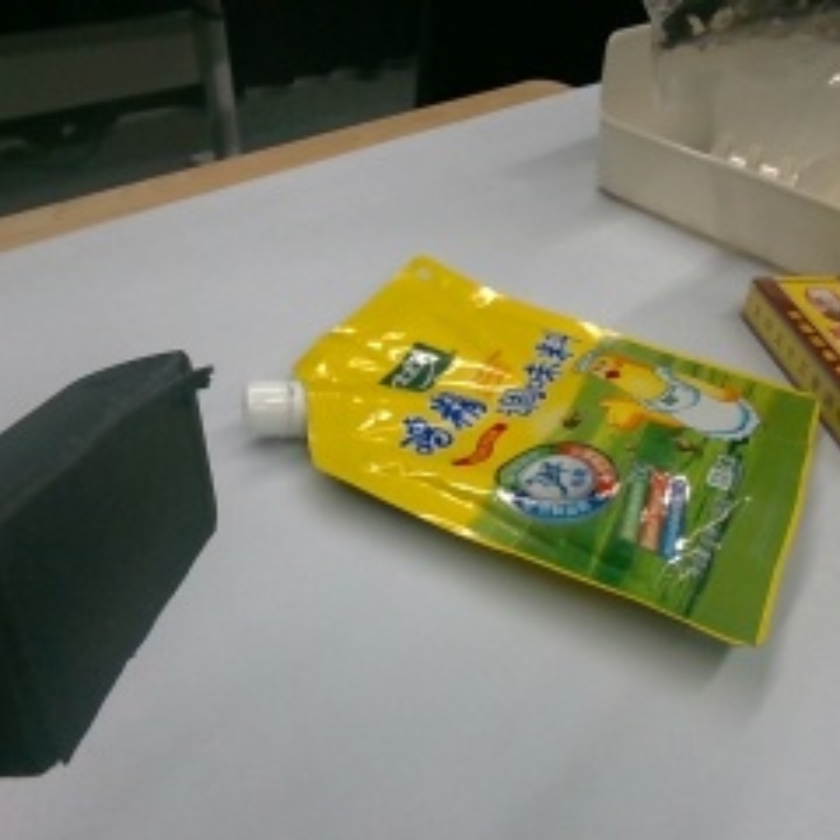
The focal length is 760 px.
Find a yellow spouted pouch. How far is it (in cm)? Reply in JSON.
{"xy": [547, 449], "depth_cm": 27.8}
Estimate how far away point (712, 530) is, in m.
0.25
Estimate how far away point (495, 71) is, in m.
1.44
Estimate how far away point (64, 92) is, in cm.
150.3
